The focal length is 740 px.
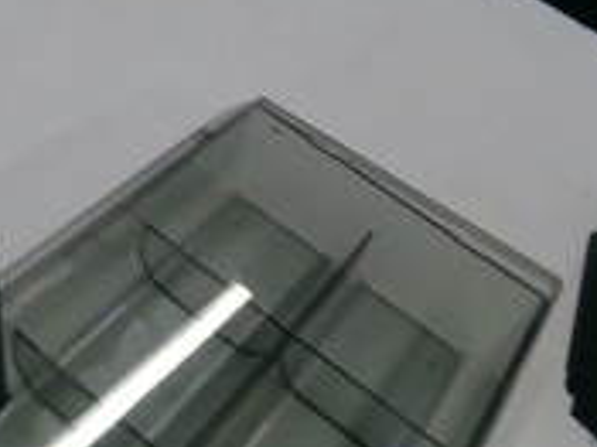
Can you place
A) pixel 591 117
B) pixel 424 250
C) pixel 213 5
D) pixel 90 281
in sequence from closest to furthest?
1. pixel 90 281
2. pixel 424 250
3. pixel 213 5
4. pixel 591 117

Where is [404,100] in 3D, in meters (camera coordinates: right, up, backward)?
(0.053, 0.063, -0.387)

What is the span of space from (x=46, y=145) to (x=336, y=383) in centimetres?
14.7

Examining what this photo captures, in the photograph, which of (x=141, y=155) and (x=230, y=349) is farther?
(x=141, y=155)

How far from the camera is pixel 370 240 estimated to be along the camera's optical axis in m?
0.280

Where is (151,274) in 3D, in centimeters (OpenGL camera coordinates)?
(-5.3, -1.8, -26.0)

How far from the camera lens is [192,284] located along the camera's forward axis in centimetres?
26.6

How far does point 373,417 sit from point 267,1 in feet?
0.803

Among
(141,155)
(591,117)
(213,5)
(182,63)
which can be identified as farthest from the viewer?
(591,117)

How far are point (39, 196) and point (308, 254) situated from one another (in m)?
0.107

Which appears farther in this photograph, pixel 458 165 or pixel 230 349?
pixel 458 165

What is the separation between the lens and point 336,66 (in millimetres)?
388

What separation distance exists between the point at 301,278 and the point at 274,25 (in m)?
0.168

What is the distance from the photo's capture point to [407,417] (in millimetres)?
262

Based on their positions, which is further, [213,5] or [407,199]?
[213,5]

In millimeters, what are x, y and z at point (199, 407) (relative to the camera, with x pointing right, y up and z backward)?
(-32, -59, -237)

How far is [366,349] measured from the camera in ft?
0.905

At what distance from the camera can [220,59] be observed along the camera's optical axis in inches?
14.21

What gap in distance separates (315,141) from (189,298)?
7.2 centimetres

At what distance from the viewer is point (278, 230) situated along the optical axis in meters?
0.298

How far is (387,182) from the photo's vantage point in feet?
0.867

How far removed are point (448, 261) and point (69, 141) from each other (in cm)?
15.5

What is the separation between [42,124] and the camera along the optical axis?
0.973 ft
